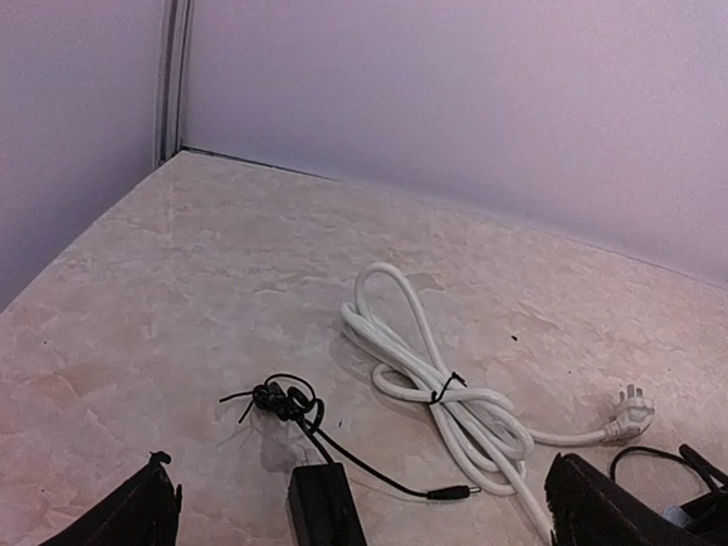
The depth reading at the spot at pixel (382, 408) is 28.7 cm.
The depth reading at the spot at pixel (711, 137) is 52.0 cm.
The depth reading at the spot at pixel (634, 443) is 29.7 cm.
